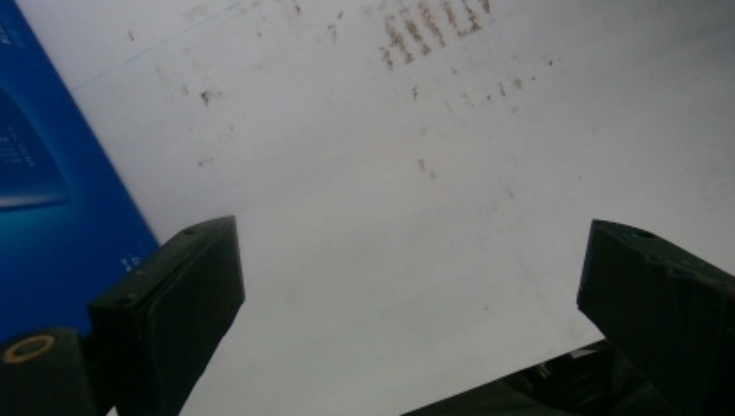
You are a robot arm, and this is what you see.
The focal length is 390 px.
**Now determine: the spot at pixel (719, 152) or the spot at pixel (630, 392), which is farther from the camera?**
spot at pixel (630, 392)

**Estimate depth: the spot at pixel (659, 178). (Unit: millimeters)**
242

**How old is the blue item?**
Can't tell from the photo.

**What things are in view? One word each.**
Gripper, surface, packaging

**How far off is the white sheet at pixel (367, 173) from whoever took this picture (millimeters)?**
250

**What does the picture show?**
Two dark gripper jaws are open above a white surface with brown marks, with a glossy blue printed item at the left.

